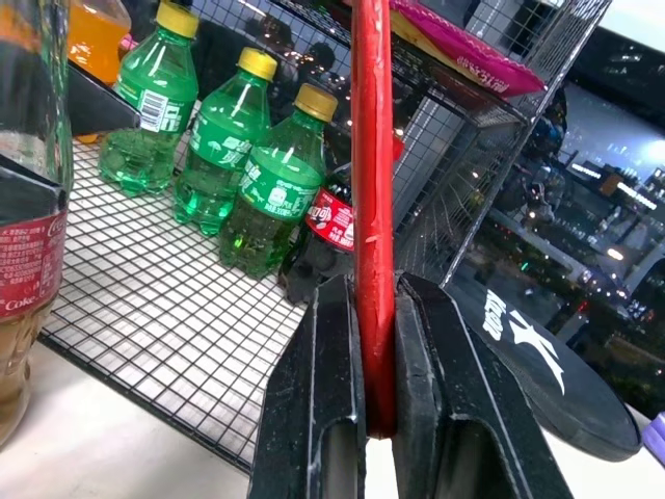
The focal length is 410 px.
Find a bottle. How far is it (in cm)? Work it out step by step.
Location: (232, 119)
Endpoints: (186, 222), (264, 53)
Apparent span = √((264 − 186)² + (222 − 53)²) = 186 px
Real span ≈ 15.4 cm
Distance = focal length × real span ÷ apparent span = 410 × 15.4 ÷ 186 = 33.9 cm
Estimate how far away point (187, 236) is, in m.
0.352
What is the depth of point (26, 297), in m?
0.121
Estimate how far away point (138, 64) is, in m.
0.309
